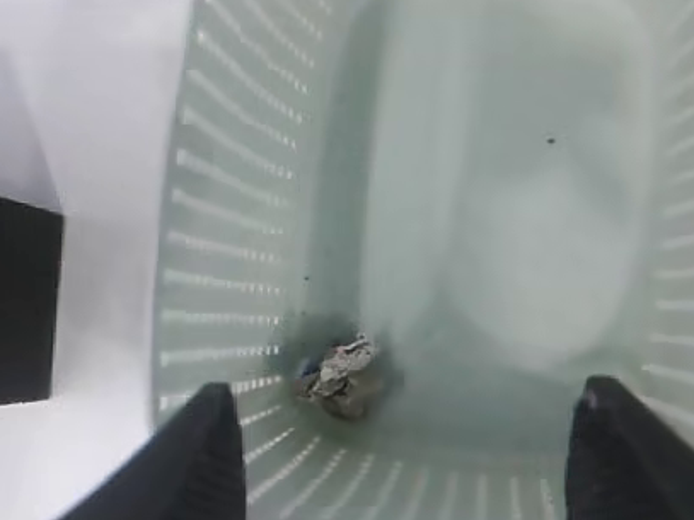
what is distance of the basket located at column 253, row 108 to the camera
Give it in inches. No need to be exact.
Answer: 11 in
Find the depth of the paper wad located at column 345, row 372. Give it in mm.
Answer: 297 mm
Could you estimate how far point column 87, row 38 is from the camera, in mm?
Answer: 341 mm
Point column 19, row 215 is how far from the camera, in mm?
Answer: 308 mm
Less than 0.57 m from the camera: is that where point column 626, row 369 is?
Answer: Yes
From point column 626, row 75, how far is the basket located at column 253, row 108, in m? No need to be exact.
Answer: 0.13 m
